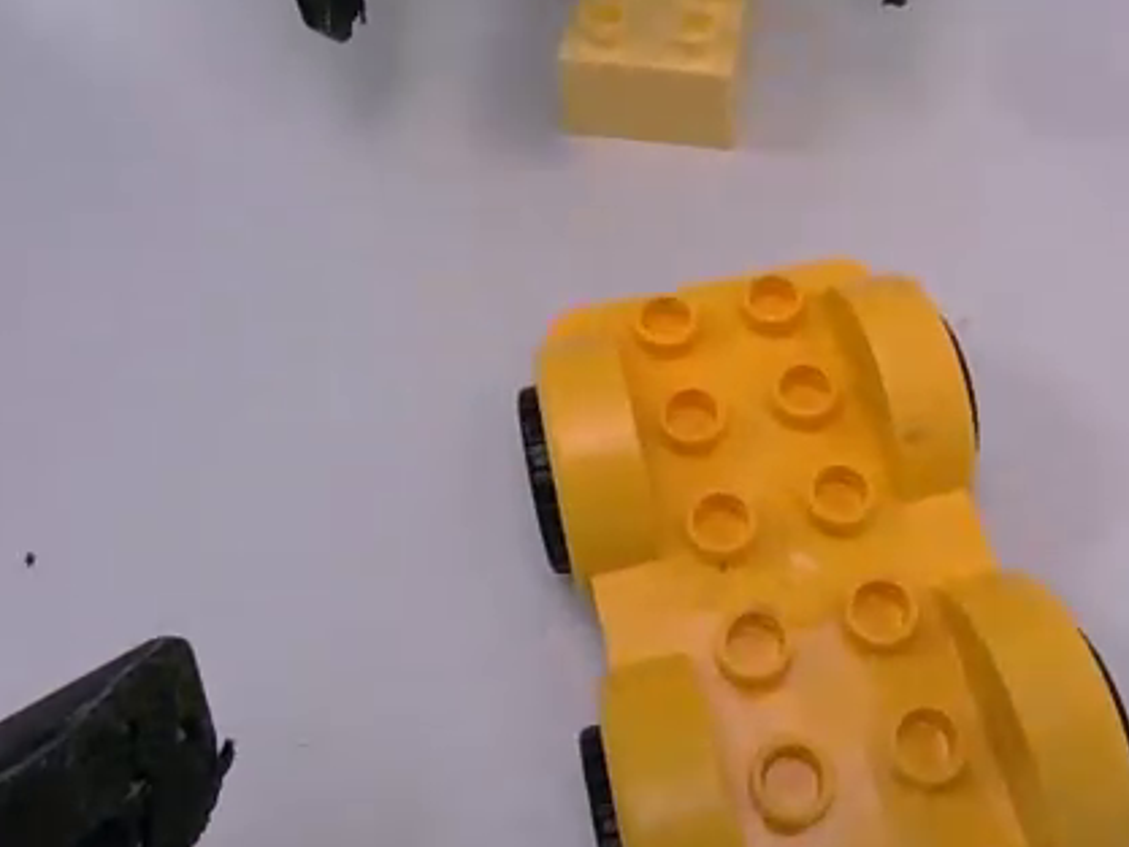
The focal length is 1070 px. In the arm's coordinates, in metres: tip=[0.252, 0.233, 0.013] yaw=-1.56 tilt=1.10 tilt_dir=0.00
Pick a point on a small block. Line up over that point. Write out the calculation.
Small block: at (659, 47)
Where the gripper would land: (725, 756)
Offset right in the image ≈ -0.012 m
Offset up in the image ≈ 0.125 m
Image right, in the arm's axes = (cos(yaw), sin(yaw)) = (cos(-1.56), sin(-1.56)) = (0.011, -1.000)
Image up, in the arm's axes = (-sin(yaw), cos(yaw)) = (1.000, 0.011)
Move = offset right × image right + offset up × image up = -0.012 × (0.011, -1.000) + 0.125 × (1.000, 0.011) = (0.125, 0.013) m
Target = tip + move = (0.252, 0.233) + (0.125, 0.013) = (0.377, 0.246) m
Distance to move = √(0.125² + 0.013²) = 0.126 m
Lined up before moving (within 0.02 m)? 0.126 ≥ 0.02, so no
